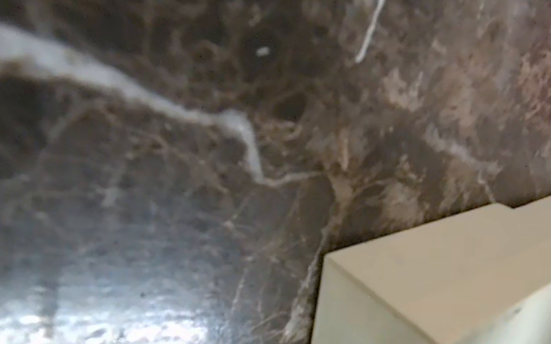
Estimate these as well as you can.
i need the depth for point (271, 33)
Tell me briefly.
Point (271, 33) is at a depth of 0.085 metres.
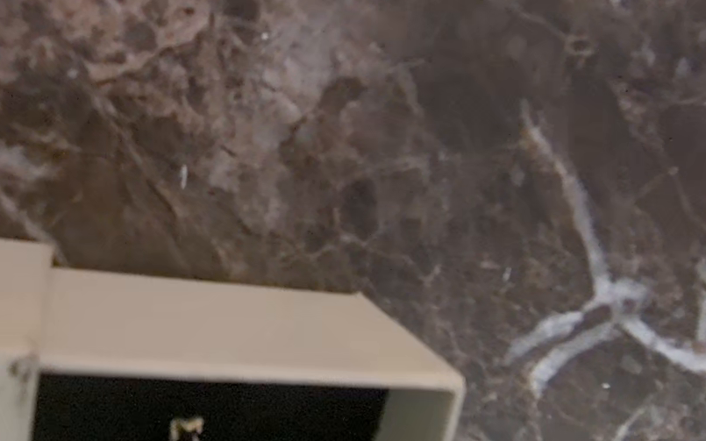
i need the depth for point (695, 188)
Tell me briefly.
Point (695, 188) is at a depth of 0.147 metres.
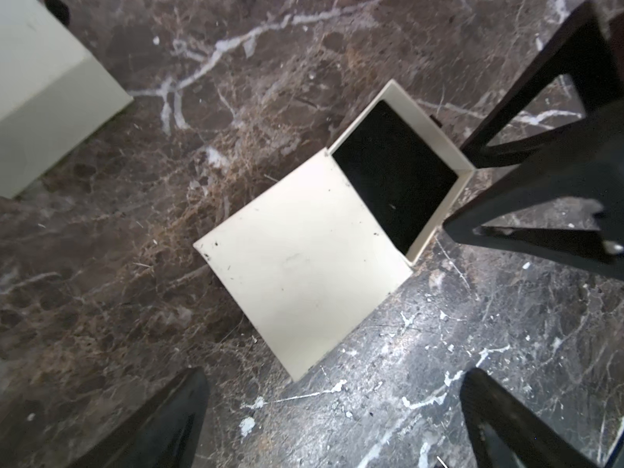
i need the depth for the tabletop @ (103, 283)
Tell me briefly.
The tabletop @ (103, 283) is at a depth of 0.153 metres.
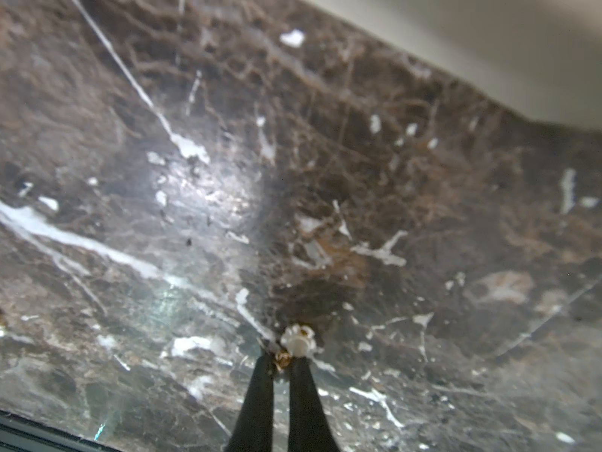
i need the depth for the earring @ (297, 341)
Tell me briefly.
The earring @ (297, 341) is at a depth of 0.089 metres.
